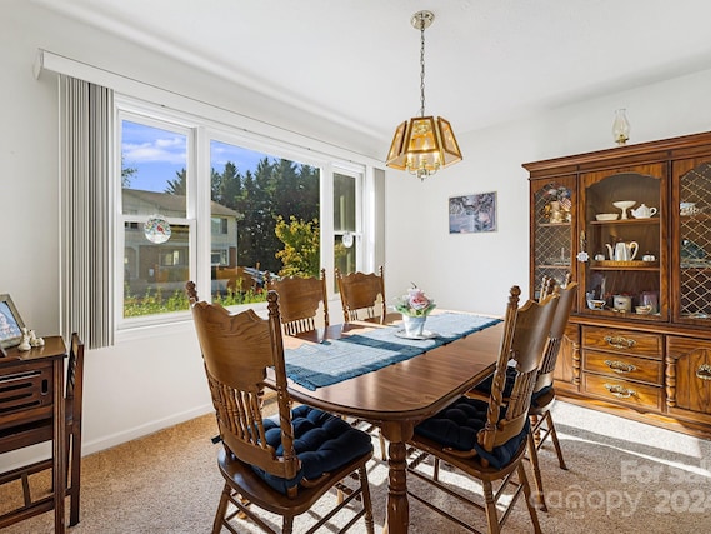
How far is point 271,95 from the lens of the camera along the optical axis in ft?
10.3

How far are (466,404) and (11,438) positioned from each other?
77.7 inches

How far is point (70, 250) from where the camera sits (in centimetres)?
208

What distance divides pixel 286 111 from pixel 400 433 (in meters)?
2.96

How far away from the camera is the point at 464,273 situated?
412cm

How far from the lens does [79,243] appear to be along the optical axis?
6.91 feet

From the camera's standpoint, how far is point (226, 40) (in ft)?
7.84

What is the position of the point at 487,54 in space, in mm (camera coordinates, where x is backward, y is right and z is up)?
(-2553, 895, 1437)

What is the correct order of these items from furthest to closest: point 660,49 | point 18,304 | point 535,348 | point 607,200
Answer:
1. point 607,200
2. point 660,49
3. point 18,304
4. point 535,348

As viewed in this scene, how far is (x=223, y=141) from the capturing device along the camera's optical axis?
3.02 meters

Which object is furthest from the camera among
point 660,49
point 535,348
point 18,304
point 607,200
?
point 607,200

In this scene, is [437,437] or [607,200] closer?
[437,437]

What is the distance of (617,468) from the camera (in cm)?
220

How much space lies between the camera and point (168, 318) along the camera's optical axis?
2727 mm

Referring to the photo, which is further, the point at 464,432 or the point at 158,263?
the point at 158,263

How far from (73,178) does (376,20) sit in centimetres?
195

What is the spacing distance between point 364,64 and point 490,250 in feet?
7.31

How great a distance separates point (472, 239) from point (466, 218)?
24 centimetres

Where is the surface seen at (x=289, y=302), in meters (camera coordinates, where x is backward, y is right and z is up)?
(-2.41, -0.43, -0.23)

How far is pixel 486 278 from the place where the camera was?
3945 millimetres

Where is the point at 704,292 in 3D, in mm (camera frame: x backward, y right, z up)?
(-2605, 2385, -171)

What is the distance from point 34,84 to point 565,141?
3.95 metres
